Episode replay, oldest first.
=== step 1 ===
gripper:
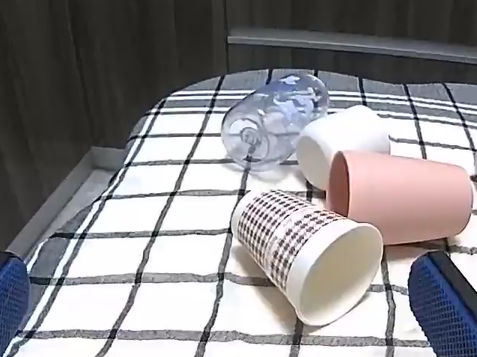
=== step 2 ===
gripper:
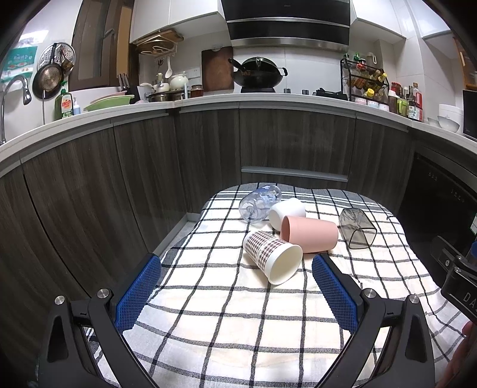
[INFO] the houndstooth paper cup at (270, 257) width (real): 5.9 centimetres
